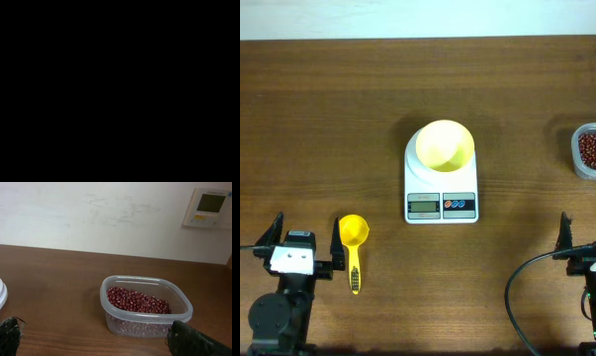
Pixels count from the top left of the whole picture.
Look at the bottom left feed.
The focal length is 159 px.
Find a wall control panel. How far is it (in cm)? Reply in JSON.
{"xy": [211, 207], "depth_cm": 53.9}
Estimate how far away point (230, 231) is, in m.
0.587
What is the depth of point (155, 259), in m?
0.630
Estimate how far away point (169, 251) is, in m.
0.625
